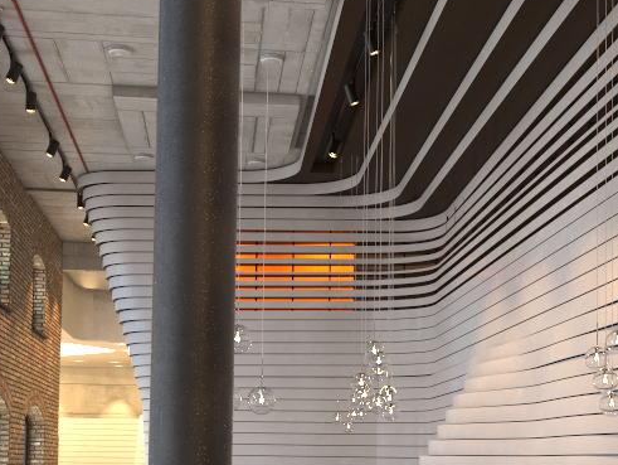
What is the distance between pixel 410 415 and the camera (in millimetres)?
16870

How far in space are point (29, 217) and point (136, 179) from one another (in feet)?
9.16

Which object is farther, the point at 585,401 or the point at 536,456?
the point at 536,456

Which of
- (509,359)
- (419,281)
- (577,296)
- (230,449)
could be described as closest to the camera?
(230,449)

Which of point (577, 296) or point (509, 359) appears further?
point (509, 359)

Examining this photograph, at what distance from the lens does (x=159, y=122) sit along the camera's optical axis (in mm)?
5161

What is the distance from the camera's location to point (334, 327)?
17511mm

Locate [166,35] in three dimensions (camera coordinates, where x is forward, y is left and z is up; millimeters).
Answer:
(5202, 638, 868)

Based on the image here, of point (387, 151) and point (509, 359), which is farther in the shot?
point (387, 151)

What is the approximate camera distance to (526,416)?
445 inches

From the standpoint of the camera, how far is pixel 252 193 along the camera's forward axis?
17984 mm

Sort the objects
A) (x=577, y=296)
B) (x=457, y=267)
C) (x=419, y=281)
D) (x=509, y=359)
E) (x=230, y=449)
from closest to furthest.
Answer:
1. (x=230, y=449)
2. (x=577, y=296)
3. (x=509, y=359)
4. (x=457, y=267)
5. (x=419, y=281)

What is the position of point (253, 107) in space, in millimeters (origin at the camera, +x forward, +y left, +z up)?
(14533, 700, 1554)

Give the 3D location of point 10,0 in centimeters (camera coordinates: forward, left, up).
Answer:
(1182, 302, 231)

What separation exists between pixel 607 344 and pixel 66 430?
99.7 ft

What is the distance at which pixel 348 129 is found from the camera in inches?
614

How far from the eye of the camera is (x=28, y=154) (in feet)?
57.1

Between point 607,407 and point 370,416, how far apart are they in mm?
10046

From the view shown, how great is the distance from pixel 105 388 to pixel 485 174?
25905 mm

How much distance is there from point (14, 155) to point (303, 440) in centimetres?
625

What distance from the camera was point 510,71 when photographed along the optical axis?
38.8ft

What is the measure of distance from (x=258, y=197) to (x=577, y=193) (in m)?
8.35

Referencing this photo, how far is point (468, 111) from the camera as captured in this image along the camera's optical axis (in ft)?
43.1
